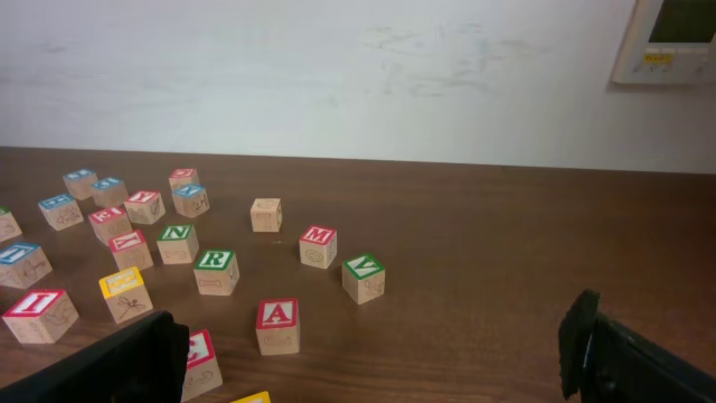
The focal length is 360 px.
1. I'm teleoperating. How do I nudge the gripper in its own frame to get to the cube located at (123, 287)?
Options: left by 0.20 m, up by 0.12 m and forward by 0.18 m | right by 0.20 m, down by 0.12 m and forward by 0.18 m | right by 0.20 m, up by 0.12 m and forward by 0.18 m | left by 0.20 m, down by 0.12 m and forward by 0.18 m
left by 0.20 m, down by 0.12 m and forward by 0.18 m
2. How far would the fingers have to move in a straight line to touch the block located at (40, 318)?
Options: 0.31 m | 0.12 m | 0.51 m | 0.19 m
0.31 m
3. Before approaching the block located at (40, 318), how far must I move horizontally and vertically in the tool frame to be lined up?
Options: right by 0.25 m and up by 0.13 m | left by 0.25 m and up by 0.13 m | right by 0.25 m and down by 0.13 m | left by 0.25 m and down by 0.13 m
left by 0.25 m and down by 0.13 m
